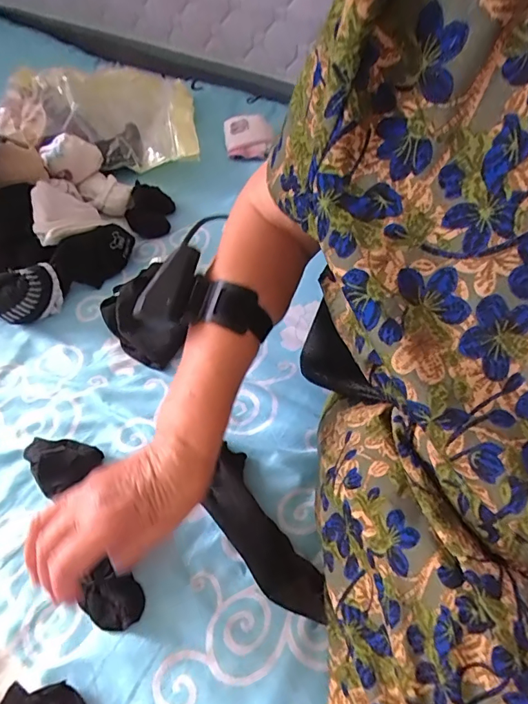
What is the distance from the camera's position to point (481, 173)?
0.185 m

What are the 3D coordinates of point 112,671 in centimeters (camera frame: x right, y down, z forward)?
(-11.0, 23.3, 33.0)

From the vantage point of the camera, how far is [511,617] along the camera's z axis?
226 millimetres

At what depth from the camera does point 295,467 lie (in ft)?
1.364

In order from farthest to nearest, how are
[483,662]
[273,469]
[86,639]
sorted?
[273,469] → [86,639] → [483,662]

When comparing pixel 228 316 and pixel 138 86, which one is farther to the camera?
pixel 138 86

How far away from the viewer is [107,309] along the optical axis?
49.4 cm

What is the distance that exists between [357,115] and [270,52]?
1.833ft

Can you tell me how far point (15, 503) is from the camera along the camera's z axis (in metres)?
0.403

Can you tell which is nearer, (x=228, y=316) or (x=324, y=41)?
(x=324, y=41)

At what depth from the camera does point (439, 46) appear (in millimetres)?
179

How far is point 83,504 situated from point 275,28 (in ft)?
2.134

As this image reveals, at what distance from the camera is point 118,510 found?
293mm

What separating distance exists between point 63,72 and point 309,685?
0.748 meters

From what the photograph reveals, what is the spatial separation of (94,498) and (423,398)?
223 mm

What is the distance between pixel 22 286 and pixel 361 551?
1.384ft

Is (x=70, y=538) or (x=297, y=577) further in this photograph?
(x=297, y=577)

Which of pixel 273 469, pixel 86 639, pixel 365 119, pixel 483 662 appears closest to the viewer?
pixel 365 119

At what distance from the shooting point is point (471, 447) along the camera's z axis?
18.8 centimetres

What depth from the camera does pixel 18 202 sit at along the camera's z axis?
514mm

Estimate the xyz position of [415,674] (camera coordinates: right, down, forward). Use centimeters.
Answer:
(8.3, 17.6, 24.6)

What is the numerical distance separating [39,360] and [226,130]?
42.8 centimetres

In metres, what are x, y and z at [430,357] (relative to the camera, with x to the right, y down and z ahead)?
(0.073, 0.002, 0.199)
